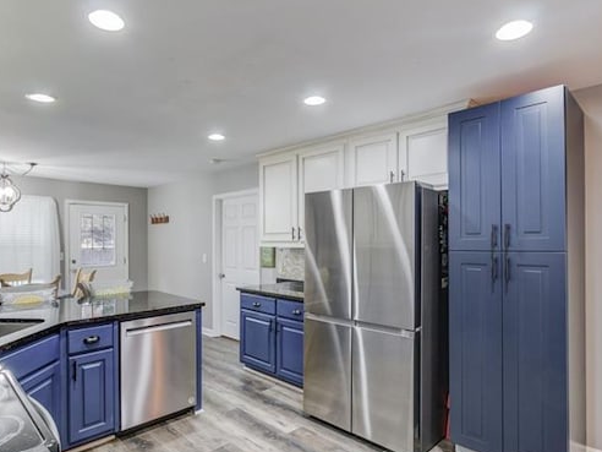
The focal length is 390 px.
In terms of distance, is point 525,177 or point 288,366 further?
point 288,366

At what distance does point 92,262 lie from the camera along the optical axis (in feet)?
20.3

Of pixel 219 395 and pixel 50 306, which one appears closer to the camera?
pixel 50 306

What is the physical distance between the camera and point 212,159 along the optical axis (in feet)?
15.2

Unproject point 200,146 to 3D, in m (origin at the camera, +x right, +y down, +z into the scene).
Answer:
(-1.04, -0.81, 3.97)

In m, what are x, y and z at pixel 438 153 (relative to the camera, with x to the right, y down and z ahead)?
(1.01, -0.53, 2.91)

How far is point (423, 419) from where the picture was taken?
2499 millimetres

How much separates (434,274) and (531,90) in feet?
4.37

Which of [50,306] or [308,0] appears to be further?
[50,306]

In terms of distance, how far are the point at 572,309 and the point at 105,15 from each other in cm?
280

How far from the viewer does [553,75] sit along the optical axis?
7.75ft

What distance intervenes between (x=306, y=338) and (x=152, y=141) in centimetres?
238

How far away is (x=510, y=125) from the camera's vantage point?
2362mm

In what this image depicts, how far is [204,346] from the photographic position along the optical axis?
16.5ft

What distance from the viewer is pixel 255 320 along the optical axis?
395cm

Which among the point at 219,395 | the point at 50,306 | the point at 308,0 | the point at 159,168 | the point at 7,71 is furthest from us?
the point at 159,168

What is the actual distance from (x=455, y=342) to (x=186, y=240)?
14.9 feet

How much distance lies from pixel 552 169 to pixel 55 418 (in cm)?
326

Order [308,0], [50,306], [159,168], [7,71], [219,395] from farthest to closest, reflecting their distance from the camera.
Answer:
1. [159,168]
2. [219,395]
3. [50,306]
4. [7,71]
5. [308,0]

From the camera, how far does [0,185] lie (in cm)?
407

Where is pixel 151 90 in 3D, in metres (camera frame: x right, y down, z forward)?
(-0.96, -0.87, 2.47)

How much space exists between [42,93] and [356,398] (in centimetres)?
295

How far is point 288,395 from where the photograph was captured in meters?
3.46
